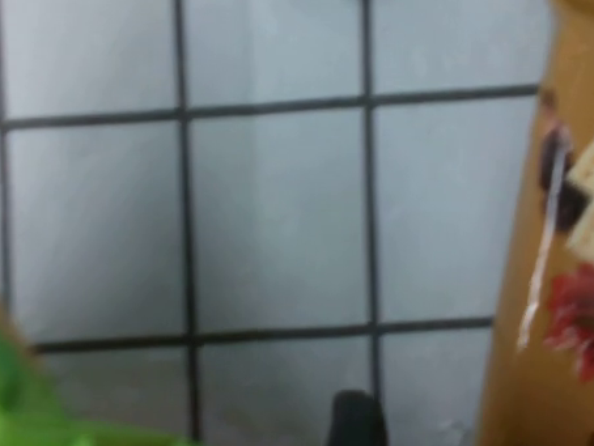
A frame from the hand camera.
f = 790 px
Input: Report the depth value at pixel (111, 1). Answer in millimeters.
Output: 180
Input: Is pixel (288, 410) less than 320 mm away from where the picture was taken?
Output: Yep
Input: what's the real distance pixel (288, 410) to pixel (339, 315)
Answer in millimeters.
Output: 24
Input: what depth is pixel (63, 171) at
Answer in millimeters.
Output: 181
